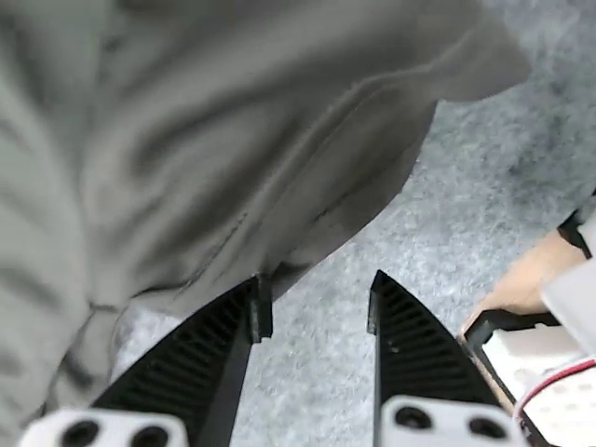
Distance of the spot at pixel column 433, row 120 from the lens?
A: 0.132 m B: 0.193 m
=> A: 0.132 m
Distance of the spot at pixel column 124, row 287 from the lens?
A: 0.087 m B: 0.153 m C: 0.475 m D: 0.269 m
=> B: 0.153 m
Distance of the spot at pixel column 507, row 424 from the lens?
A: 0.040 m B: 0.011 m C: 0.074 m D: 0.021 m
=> C: 0.074 m
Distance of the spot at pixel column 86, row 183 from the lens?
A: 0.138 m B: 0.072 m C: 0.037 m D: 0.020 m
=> A: 0.138 m
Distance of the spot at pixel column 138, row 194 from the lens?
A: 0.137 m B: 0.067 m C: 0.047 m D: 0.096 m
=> A: 0.137 m
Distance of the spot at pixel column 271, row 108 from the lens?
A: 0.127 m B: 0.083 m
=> A: 0.127 m
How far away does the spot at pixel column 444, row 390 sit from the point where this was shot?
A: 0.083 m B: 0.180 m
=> A: 0.083 m
